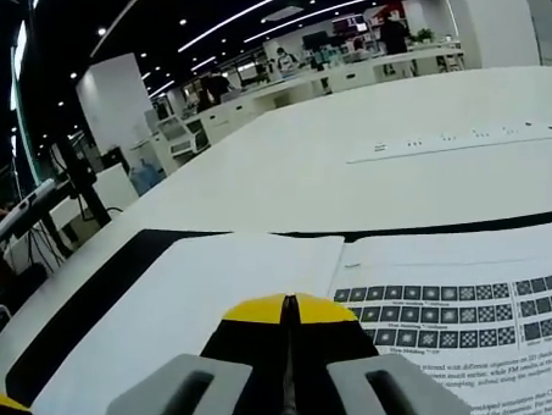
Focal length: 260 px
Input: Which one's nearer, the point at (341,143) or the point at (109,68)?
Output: The point at (341,143).
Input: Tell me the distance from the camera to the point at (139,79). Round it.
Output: Roughly 4.0 m.
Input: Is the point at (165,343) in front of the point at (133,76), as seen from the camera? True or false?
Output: True.
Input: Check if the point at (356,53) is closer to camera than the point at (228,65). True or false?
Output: True.
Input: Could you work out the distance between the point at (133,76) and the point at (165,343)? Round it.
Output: Roughly 5.2 m.
